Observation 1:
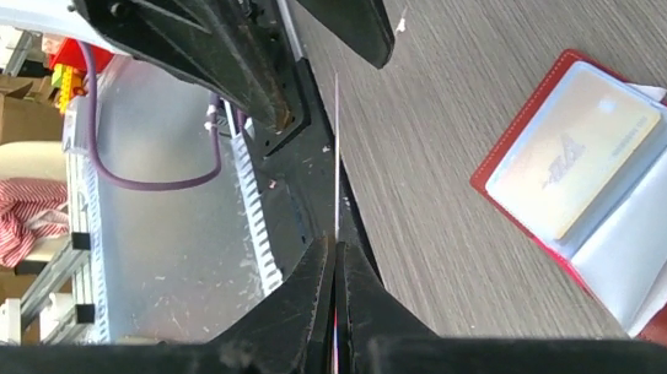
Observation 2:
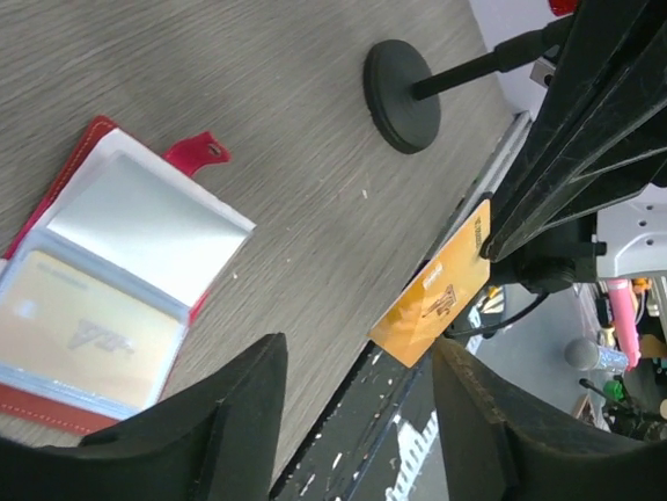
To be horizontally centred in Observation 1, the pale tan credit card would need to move left.
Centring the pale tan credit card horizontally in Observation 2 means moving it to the right.
